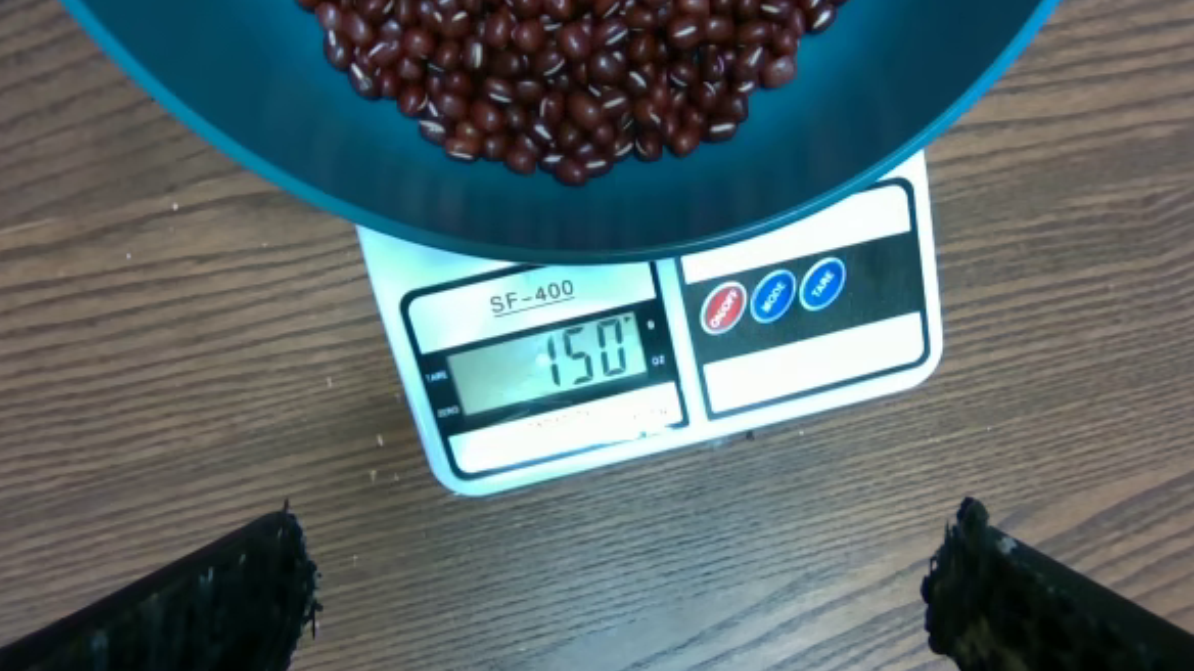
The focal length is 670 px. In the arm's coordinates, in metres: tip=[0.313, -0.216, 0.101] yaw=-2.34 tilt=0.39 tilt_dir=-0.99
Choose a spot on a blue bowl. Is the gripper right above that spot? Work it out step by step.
Blue bowl: pixel (191, 11)
Where the gripper would land: (603, 412)
Offset right in the image ≈ -0.073 m
Offset up in the image ≈ 0.083 m
Image right, in the arm's axes = (cos(yaw), sin(yaw)) = (cos(-2.34), sin(-2.34)) = (-0.696, -0.718)
Image up, in the arm's axes = (-sin(yaw), cos(yaw)) = (0.718, -0.696)
Move = offset right * image right + offset up * image up = -0.073 * (-0.696, -0.718) + 0.083 * (0.718, -0.696) = (0.110, -0.005) m
Target = tip + move = (0.313, -0.216) + (0.110, -0.005) = (0.423, -0.221) m
Length of the move = sqrt(0.110^2 + (-0.005)^2) = 0.110 m
Lined up (within 0.02 m)? 0.110 >= 0.02, so no
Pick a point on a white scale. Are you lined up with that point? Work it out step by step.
White scale: pixel (581, 367)
Where the gripper would land: (603, 412)
Offset right in the image ≈ -0.007 m
Offset up in the image ≈ 0.013 m
Image right, in the arm's axes = (cos(yaw), sin(yaw)) = (cos(-2.34), sin(-2.34)) = (-0.696, -0.718)
Image up, in the arm's axes = (-sin(yaw), cos(yaw)) = (0.718, -0.696)
Move = offset right * image right + offset up * image up = -0.007 * (-0.696, -0.718) + 0.013 * (0.718, -0.696) = (0.014, -0.004) m
Target = tip + move = (0.313, -0.216) + (0.014, -0.004) = (0.327, -0.220) m
Length of the move = sqrt(0.014^2 + (-0.004)^2) = 0.015 m
Lined up (within 0.02 m)? 0.015 < 0.02, so yes
